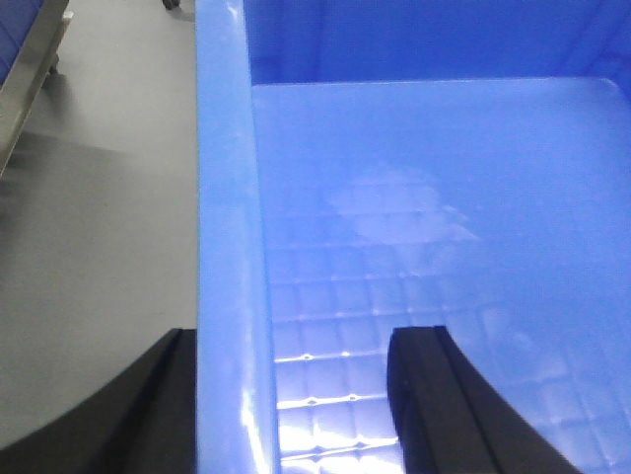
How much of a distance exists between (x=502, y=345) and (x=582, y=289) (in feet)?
0.225

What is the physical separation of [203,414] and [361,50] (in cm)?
27.0

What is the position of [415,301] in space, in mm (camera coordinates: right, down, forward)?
(61, 47, 268)

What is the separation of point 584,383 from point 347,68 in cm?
23.9

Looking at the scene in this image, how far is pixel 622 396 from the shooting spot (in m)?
0.263

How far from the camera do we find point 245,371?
12.0cm

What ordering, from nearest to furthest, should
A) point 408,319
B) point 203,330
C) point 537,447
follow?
point 537,447
point 203,330
point 408,319

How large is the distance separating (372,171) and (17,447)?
26.8 centimetres

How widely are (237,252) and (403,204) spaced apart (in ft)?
0.604

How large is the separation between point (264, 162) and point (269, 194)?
23mm

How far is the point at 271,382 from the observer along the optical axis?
0.131 meters

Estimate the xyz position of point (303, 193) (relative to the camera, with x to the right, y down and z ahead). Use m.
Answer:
(-0.002, -0.015, 0.307)

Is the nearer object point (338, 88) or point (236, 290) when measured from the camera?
point (236, 290)

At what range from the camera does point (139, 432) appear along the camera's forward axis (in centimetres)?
7.9

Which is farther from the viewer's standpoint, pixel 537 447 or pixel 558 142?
pixel 558 142

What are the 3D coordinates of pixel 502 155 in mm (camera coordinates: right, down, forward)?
(133, -41, 330)

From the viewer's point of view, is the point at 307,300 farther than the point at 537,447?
Yes

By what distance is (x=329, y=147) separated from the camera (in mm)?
323

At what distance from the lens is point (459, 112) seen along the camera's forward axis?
1.129 feet

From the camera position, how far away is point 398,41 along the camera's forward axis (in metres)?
0.325

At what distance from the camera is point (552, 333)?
270 mm

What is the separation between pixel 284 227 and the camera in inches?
11.71

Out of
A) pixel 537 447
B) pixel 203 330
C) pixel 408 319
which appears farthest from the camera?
pixel 408 319
